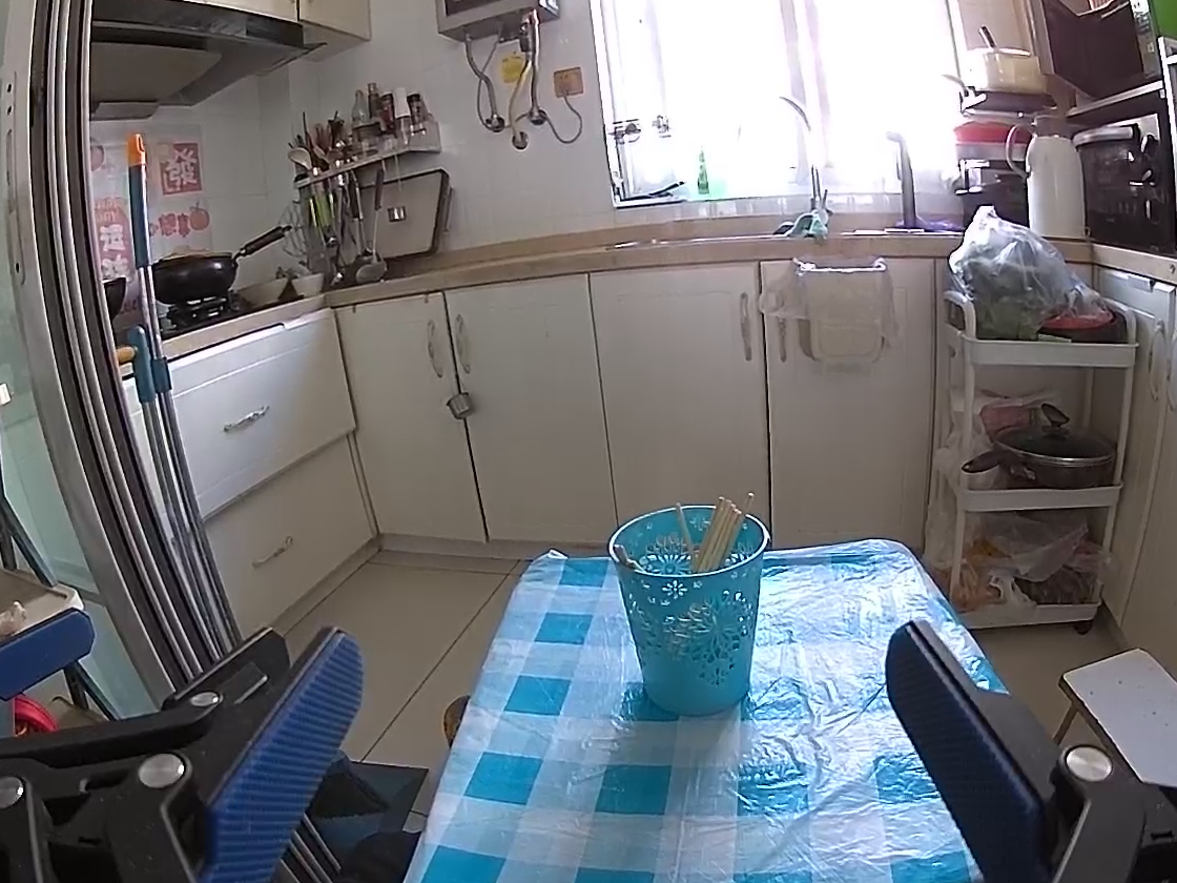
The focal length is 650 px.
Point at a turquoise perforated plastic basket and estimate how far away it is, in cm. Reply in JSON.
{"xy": [695, 622], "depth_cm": 50.6}
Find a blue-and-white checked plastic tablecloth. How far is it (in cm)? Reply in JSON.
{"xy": [689, 812], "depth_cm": 44.1}
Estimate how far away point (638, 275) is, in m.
1.350
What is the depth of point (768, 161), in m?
1.722
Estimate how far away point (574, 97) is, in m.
1.733
